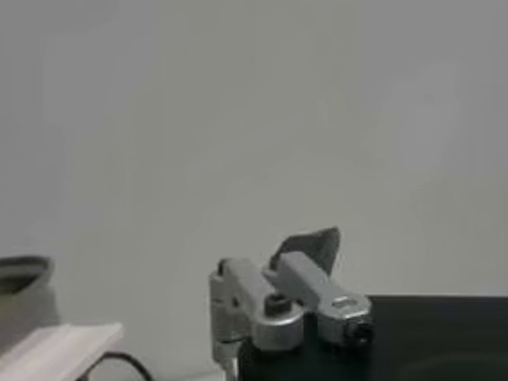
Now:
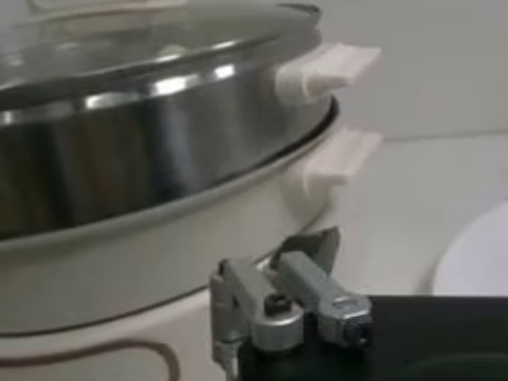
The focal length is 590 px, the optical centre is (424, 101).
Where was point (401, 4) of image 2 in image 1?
[237, 199]
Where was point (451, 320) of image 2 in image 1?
on the gripper
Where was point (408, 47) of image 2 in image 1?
[252, 247]
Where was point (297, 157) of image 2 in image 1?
out of view
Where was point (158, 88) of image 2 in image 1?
out of view
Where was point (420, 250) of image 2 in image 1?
out of view
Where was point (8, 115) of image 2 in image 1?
out of view
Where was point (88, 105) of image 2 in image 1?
out of view
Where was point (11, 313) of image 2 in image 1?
out of view
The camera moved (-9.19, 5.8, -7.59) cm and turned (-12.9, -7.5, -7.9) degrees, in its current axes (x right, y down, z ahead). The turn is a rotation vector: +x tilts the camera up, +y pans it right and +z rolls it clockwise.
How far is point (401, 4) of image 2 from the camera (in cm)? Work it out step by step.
Match in image 1: (237, 199)
Lens distortion: small
Without the rotation = (237, 199) rotated by (12.9, 7.5, 7.9) degrees = (318, 44)
Parallax in x = 318 - 401 = -83 px
Pixels from centre = 318 - 424 = -106 px
Depth = (focal length * move right - pixels from centre * move ahead) / parallax = (590 * (-9.19) - (-106) * (-7.59)) / (-83) = (-5422.1 - 804.54) / (-83) = -6226.64 / (-83) = 75.0 cm
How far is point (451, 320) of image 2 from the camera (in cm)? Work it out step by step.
Match in image 1: it moves with the camera, so can't triangulate
Depth by eye: about 15.3 cm
